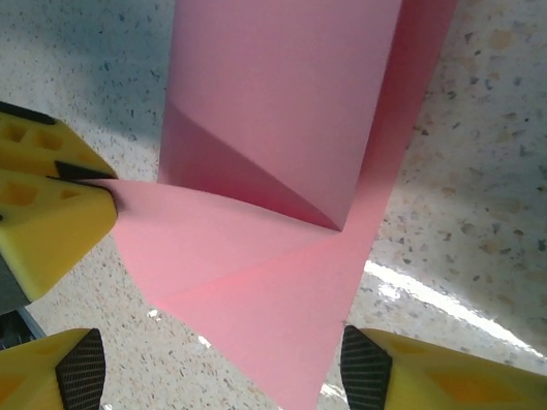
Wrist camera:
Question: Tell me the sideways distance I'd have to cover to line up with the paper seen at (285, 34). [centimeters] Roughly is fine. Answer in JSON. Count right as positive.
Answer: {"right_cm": 2}

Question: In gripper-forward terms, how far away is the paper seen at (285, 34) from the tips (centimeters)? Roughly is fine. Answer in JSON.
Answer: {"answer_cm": 6}

